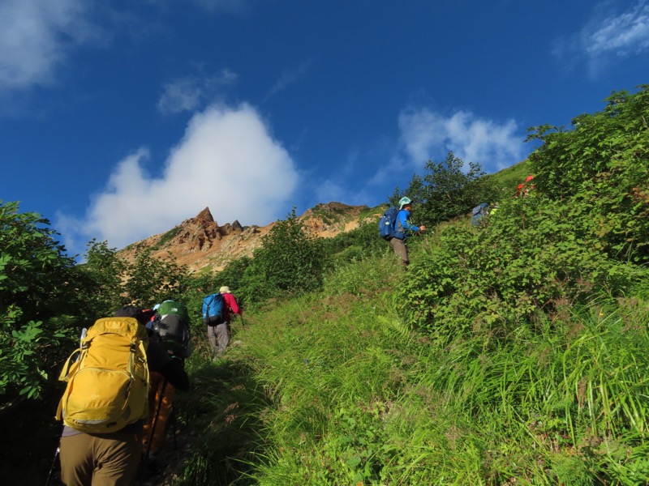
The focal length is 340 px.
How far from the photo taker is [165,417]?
394 cm

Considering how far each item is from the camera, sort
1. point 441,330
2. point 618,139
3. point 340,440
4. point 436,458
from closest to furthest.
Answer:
point 436,458 < point 340,440 < point 441,330 < point 618,139

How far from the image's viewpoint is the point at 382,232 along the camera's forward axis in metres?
7.55

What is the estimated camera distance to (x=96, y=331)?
2631 millimetres

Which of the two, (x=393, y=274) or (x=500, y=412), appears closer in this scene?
(x=500, y=412)

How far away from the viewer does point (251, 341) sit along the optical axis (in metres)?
6.18

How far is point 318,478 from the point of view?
2.79 metres

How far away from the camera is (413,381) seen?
3.27 metres

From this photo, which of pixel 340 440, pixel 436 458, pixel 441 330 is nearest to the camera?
pixel 436 458

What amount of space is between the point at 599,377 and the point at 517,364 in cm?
57

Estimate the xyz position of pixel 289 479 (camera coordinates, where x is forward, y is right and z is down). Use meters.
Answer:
(2.93, -0.31, 2.06)

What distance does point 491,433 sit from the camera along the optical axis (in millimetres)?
2510

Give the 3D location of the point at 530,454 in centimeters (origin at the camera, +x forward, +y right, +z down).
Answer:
(225, 138, 142)

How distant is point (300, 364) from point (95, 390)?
2.50 metres

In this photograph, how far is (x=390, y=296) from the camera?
507cm

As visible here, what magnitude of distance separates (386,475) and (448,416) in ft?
2.14

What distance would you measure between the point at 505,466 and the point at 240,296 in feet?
31.0

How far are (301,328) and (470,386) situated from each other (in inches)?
128

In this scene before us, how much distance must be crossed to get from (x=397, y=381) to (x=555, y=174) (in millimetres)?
4355

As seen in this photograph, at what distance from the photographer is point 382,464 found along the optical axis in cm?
267

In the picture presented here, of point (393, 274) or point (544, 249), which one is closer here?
point (544, 249)

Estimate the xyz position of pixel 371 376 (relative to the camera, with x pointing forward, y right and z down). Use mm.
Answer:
(3529, 488, 1397)

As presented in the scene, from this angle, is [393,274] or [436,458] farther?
[393,274]
